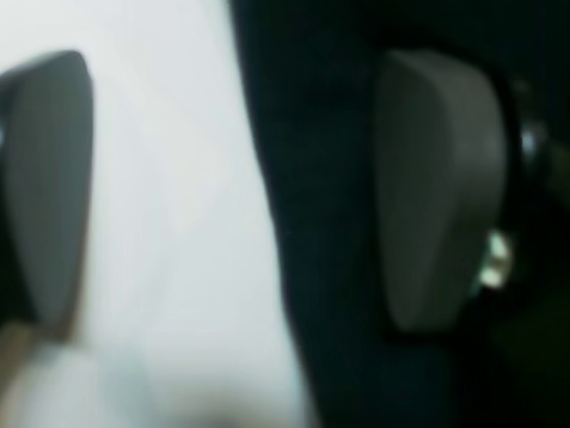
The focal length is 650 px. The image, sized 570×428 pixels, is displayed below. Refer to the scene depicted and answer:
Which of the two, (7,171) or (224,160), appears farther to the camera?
(224,160)

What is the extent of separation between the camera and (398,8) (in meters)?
0.099

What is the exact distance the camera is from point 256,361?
119mm

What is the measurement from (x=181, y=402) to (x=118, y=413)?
0.035ft

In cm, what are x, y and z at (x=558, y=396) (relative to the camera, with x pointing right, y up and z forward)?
(3.2, -2.1, 8.2)

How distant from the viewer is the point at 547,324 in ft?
0.267

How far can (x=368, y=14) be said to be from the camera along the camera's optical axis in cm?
9.8

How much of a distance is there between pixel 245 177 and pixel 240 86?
1.6cm

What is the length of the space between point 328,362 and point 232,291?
0.021m

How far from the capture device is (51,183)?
0.276 feet

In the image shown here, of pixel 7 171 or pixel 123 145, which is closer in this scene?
pixel 7 171

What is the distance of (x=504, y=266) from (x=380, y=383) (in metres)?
0.031

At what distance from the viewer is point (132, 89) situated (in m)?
0.102

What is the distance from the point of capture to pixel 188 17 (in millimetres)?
102

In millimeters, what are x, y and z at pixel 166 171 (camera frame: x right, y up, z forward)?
(-20, 7, 106)

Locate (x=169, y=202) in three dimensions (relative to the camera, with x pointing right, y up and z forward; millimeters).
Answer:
(-19, 2, 108)

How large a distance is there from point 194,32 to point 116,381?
59 mm

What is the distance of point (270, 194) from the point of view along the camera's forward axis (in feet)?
0.338

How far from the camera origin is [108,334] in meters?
0.108
